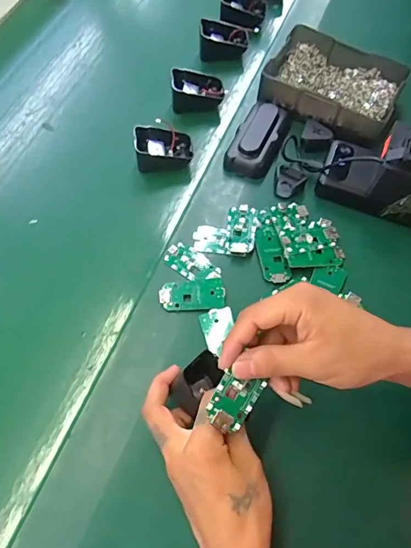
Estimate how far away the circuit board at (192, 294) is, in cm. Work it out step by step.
Edges: (158, 298), (225, 293)
Physical size ≈ 6.7 cm
Size in the image = sqrt((225 - 158)^2 + (298 - 293)^2) = 67 px
Focal length ≈ 430 px
Distance = focal length * physical size / size in the image = 430 * 6.7 / 67 = 43.0 cm
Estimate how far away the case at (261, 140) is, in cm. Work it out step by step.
Edges: (274, 104), (238, 176)
Physical size ≈ 9.7 cm
Size in the image = sqrt((274 - 238)^2 + (176 - 104)^2) = 80 px
Distance = focal length * physical size / size in the image = 430 * 9.7 / 80 = 52.1 cm
